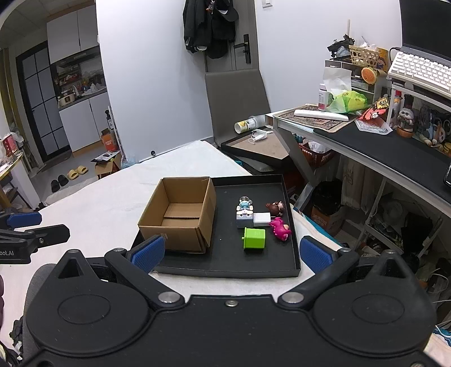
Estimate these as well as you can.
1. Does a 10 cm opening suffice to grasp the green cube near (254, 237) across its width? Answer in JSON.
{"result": true}
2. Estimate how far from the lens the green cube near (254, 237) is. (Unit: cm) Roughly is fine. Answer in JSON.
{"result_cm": 46}
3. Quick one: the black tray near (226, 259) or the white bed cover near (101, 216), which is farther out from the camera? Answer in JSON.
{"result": "white bed cover"}
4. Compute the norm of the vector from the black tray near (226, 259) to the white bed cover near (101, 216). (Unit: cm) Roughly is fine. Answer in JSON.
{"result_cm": 49}
